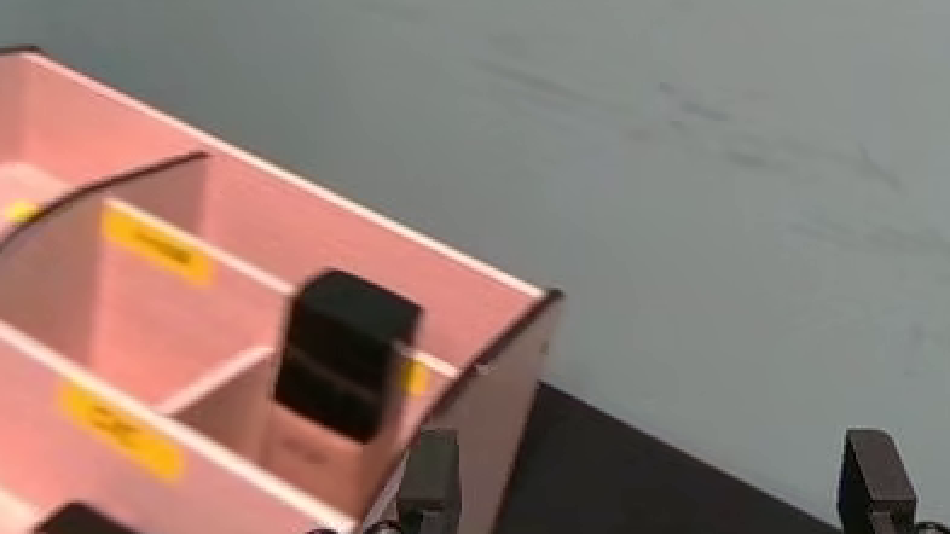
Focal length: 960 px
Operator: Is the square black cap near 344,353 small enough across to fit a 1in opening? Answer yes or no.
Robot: No
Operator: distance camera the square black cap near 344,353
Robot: I'd say 29.3cm.
